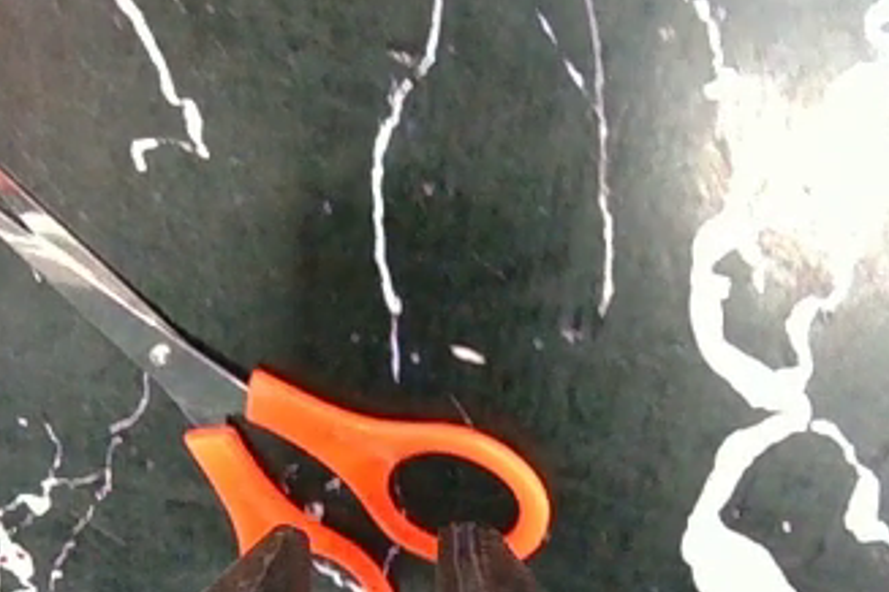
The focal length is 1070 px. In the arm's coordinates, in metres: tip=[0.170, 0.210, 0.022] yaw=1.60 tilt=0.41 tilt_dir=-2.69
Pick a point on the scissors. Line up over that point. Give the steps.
Scissors: pixel (373, 473)
Where the gripper would land: (384, 503)
Offset right in the image ≈ -0.001 m
Offset up in the image ≈ 0.005 m
Image right, in the arm's axes = (cos(yaw), sin(yaw)) = (cos(1.60), sin(1.60)) = (-0.029, 1.000)
Image up, in the arm's axes = (-sin(yaw), cos(yaw)) = (-1.000, -0.029)
Move = offset right × image right + offset up × image up = -0.001 × (-0.029, 1.000) + 0.005 × (-1.000, -0.029) = (-0.005, -0.001) m
Goal = tip + move = (0.170, 0.210) + (-0.005, -0.001) = (0.165, 0.209) m
Distance to move = √((-0.005)² + (-0.001)²) = 0.005 m
Lined up before moving (within 0.02 m)? 0.005 < 0.02, so yes
